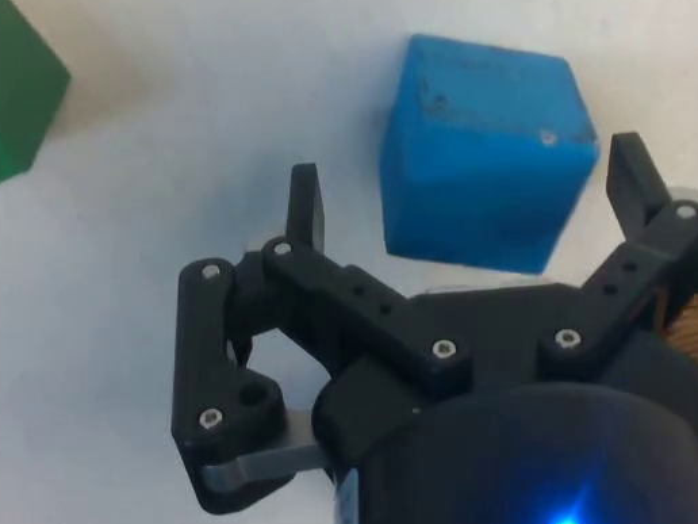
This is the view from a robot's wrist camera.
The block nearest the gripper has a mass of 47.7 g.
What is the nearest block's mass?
47.7 g
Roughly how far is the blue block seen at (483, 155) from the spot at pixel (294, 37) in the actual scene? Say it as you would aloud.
Seventy-three millimetres
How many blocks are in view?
Two blocks.
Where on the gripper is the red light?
The light is blue, at the bottom.
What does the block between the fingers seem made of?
It looks like painted wood.
